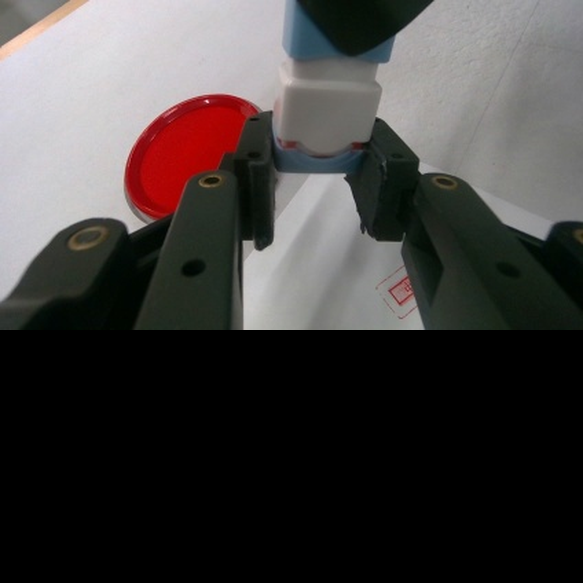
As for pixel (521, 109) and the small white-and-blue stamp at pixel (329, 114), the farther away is pixel (521, 109).
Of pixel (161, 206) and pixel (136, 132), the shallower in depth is pixel (161, 206).
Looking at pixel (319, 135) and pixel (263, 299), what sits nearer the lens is pixel (319, 135).
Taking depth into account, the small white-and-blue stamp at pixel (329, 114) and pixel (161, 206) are 9 cm apart.
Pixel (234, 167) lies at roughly 8 cm from the camera.
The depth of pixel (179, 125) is 16 cm.
